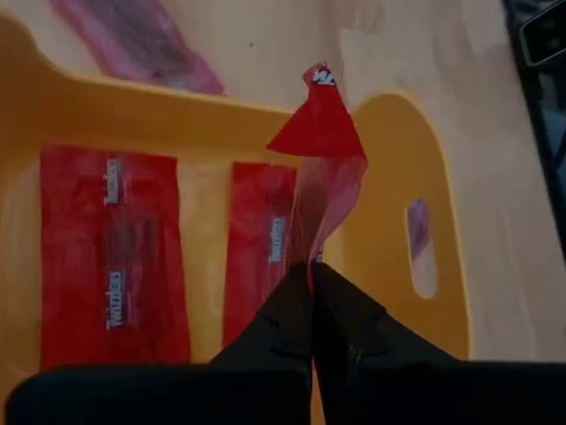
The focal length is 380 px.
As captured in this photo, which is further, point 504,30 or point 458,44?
point 504,30

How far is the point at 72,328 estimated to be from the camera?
15.9cm

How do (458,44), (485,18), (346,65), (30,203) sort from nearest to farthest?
(30,203)
(346,65)
(458,44)
(485,18)

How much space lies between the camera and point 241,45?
24.3 centimetres

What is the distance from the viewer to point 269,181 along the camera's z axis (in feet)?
0.716

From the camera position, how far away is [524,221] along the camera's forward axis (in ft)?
1.037

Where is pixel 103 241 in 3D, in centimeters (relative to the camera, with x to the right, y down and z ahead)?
(-8.3, 1.3, 17.2)

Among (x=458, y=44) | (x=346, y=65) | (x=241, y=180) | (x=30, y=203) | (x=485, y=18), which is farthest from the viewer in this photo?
(x=485, y=18)

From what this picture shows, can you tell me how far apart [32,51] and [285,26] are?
0.173 meters

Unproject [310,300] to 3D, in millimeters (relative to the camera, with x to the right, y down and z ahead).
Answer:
(6, 19, 81)

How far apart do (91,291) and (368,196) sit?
148 millimetres

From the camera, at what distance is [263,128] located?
0.193m

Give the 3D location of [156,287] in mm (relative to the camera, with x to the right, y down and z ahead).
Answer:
(-61, 36, 180)

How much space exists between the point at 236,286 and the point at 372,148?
10.1 centimetres

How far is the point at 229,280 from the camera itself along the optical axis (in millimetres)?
200

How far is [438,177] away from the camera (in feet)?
0.588

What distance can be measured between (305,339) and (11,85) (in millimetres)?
144

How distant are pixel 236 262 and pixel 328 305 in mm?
129

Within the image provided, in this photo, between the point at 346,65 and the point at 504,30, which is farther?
the point at 504,30

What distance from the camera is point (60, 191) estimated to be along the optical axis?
16.9cm

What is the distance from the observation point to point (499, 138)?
1.076 feet

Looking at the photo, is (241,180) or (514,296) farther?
(514,296)

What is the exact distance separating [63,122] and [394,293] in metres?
0.177
